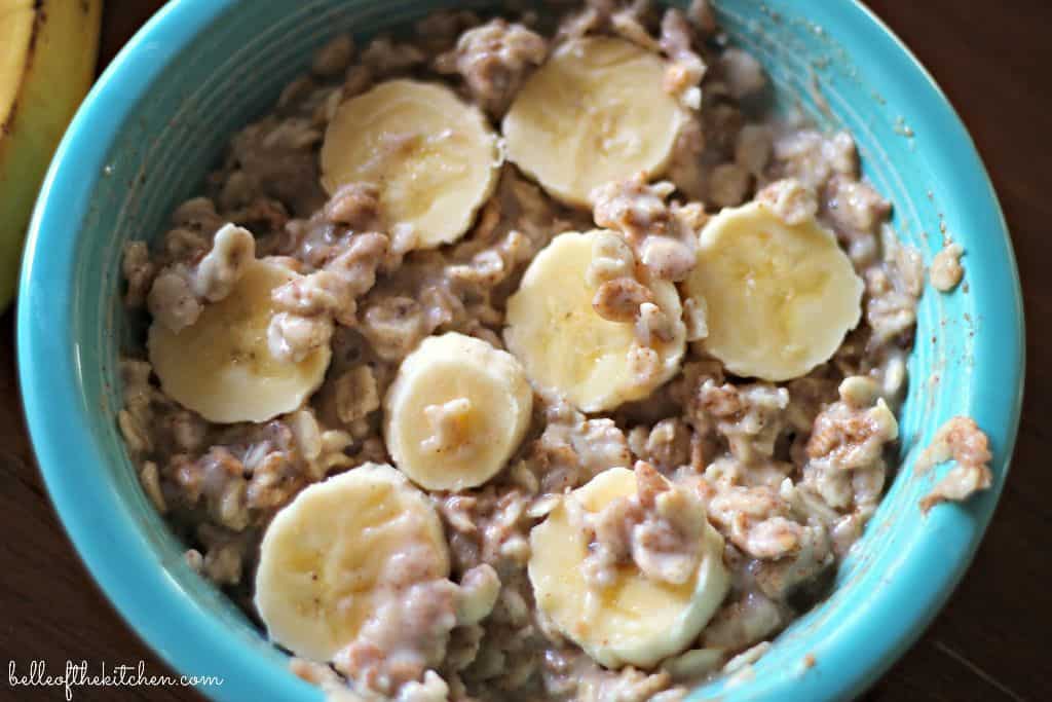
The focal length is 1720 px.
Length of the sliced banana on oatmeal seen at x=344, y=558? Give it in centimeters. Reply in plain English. About 3.0 centimeters, I think.
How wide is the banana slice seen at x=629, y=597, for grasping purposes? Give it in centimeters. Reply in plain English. I'd put it at 2.9 centimeters.
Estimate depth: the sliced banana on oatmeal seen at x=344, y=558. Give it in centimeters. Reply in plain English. Close to 25.5 centimeters.
